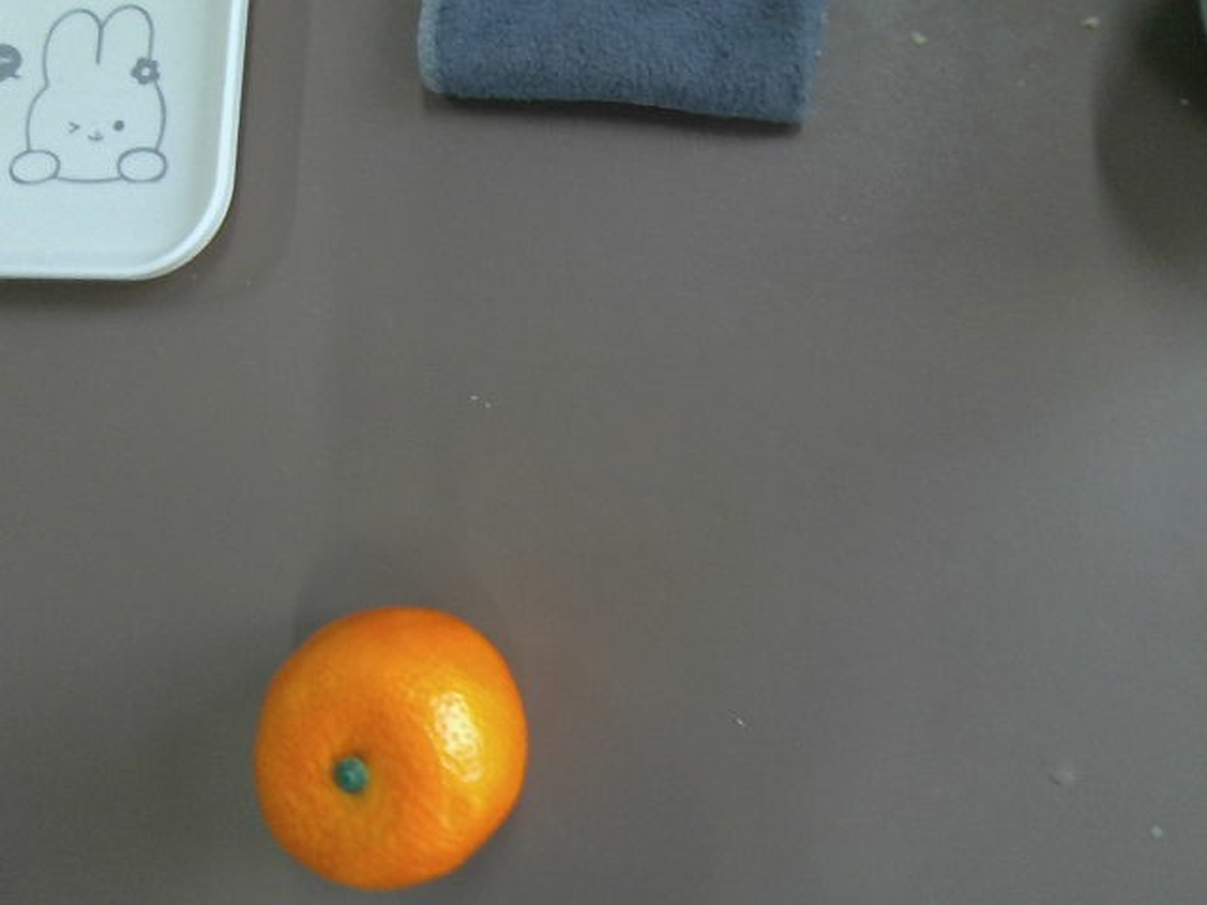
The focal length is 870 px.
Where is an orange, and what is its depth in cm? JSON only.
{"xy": [391, 743], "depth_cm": 21.8}
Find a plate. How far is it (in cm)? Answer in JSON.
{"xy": [119, 93], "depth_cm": 29.8}
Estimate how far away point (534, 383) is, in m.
0.273
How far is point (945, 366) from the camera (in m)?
0.257
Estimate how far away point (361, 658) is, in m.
0.225
